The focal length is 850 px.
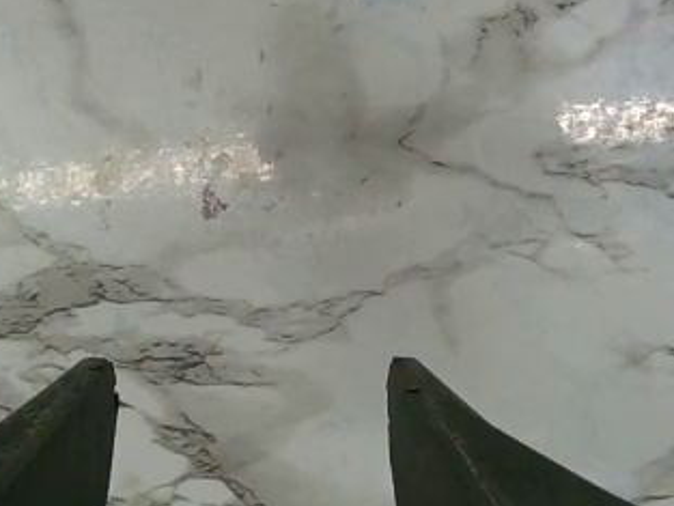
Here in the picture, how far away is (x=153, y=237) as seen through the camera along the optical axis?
8.69 inches

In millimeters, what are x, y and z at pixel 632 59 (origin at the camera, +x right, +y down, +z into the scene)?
(64, -42, 190)

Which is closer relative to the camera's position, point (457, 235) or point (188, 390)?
point (457, 235)

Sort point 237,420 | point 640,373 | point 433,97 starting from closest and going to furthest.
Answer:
point 433,97 < point 640,373 < point 237,420

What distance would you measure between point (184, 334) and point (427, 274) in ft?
0.226

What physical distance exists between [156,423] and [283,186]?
8.5cm

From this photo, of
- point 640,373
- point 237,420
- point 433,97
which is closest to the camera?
point 433,97

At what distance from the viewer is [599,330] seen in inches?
8.51

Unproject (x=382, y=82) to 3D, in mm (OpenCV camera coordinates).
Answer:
(10, -39, 198)

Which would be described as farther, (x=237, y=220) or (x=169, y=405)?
(x=169, y=405)

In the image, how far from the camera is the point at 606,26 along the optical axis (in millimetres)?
187

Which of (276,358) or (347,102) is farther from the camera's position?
(276,358)

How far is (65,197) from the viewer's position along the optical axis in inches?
8.62

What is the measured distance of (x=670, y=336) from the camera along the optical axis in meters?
0.215

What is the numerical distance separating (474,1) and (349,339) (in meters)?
0.091

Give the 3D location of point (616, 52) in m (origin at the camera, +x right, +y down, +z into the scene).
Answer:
(0.061, -0.044, 0.189)

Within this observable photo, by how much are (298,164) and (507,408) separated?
86mm

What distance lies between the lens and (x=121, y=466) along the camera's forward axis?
253 mm

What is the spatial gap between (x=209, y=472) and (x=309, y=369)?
0.049m

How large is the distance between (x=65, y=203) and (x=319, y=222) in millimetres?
68

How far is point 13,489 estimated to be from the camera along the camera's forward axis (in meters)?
0.090

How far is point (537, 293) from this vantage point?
0.214 metres

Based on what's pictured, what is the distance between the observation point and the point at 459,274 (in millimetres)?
215
